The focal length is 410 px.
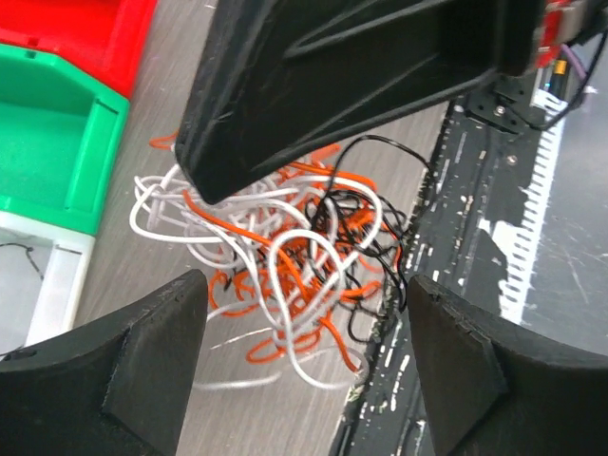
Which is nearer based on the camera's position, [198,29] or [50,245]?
[50,245]

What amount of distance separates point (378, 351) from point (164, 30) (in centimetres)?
37.2

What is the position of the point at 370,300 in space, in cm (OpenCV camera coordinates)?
(6.3, 6.8, 38.3)

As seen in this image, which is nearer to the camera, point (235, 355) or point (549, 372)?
point (549, 372)

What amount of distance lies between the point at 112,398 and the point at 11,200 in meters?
0.260

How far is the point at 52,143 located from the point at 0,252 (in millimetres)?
102

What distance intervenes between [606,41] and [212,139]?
59.9cm

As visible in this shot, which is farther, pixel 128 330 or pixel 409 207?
pixel 409 207

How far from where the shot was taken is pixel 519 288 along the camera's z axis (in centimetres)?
40.6

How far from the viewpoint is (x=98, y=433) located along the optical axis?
0.075 m

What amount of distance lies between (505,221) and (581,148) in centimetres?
13.9

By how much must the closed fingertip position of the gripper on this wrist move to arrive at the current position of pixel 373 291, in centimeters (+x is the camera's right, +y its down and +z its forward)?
(6.5, 4.0, 23.3)

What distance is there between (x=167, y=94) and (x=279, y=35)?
0.350 m

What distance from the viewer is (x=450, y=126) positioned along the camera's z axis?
1.430ft

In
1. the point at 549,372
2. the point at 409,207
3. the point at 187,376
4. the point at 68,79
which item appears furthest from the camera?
the point at 409,207

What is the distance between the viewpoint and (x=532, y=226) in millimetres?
423

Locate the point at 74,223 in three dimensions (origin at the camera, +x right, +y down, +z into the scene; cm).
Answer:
(-17.4, -0.3, 31.4)

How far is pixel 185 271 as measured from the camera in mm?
361

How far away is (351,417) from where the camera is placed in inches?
14.05

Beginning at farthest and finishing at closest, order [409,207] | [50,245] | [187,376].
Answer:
[409,207] > [50,245] > [187,376]

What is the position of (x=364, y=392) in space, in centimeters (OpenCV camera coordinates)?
(5.4, 14.7, 36.3)

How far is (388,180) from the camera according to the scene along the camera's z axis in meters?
0.412

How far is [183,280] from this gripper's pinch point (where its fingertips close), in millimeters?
43

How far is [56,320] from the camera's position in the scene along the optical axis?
30.3 cm

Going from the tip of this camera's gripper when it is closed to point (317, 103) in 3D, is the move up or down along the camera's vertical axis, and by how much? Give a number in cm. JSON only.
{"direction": "up", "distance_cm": 4.8}

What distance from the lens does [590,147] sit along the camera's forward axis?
1.500ft

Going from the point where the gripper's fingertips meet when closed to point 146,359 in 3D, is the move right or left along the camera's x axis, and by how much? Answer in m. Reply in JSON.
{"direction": "left", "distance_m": 0.037}
